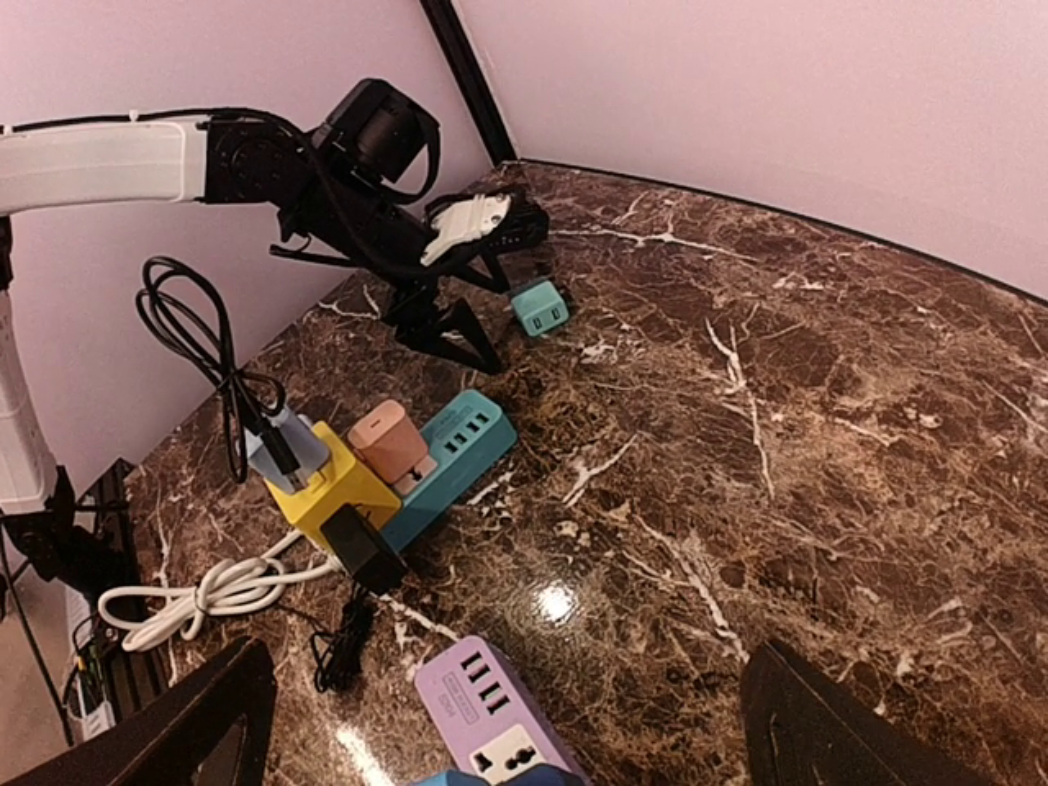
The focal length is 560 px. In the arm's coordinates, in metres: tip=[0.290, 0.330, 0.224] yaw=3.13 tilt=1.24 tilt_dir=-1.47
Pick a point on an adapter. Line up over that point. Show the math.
Adapter: pixel (496, 732)
Spot straight below the gripper: (649, 770)
Gap right in the picture ≈ -0.073 m
Gap up in the picture ≈ 0.025 m
Picture right, in the arm's axes = (cos(yaw), sin(yaw)) = (cos(3.13), sin(3.13)) = (-1.000, 0.012)
Picture up, in the arm's axes = (-sin(yaw), cos(yaw)) = (-0.012, -1.000)
Move = gap right × picture right + gap up × picture up = -0.073 × (-1.000, 0.012) + 0.025 × (-0.012, -1.000) = (0.073, -0.026) m
Target = tip + move = (0.290, 0.330) + (0.073, -0.026) = (0.363, 0.304) m
Distance to move = √(0.073² + (-0.026)²) = 0.077 m
Lined up before moving (within 0.02 m)? 0.077 ≥ 0.02, so no
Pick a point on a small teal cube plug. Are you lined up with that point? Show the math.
Small teal cube plug: pixel (541, 310)
Spot straight below the gripper: (649, 770)
Gap right in the picture ≈ -0.037 m
Gap up in the picture ≈ 0.364 m
Picture right, in the arm's axes = (cos(yaw), sin(yaw)) = (cos(3.13), sin(3.13)) = (-1.000, 0.012)
Picture up, in the arm's axes = (-sin(yaw), cos(yaw)) = (-0.012, -1.000)
Move = gap right × picture right + gap up × picture up = -0.037 × (-1.000, 0.012) + 0.364 × (-0.012, -1.000) = (0.033, -0.364) m
Target = tip + move = (0.290, 0.330) + (0.033, -0.364) = (0.323, -0.034) m
Distance to move = √(0.033² + (-0.364)²) = 0.365 m
Lined up (within 0.02 m)? 0.365 ≥ 0.02, so no
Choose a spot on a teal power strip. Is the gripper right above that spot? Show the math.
Teal power strip: pixel (470, 433)
Spot straight below the gripper: (649, 770)
Gap right in the picture ≈ -0.094 m
Gap up in the picture ≈ 0.234 m
Picture right, in the arm's axes = (cos(yaw), sin(yaw)) = (cos(3.13), sin(3.13)) = (-1.000, 0.012)
Picture up, in the arm's axes = (-sin(yaw), cos(yaw)) = (-0.012, -1.000)
Move = gap right × picture right + gap up × picture up = -0.094 × (-1.000, 0.012) + 0.234 × (-0.012, -1.000) = (0.091, -0.235) m
Target = tip + move = (0.290, 0.330) + (0.091, -0.235) = (0.381, 0.095) m
Distance to move = √(0.091² + (-0.235)²) = 0.252 m
Lined up (within 0.02 m)? 0.252 ≥ 0.02, so no
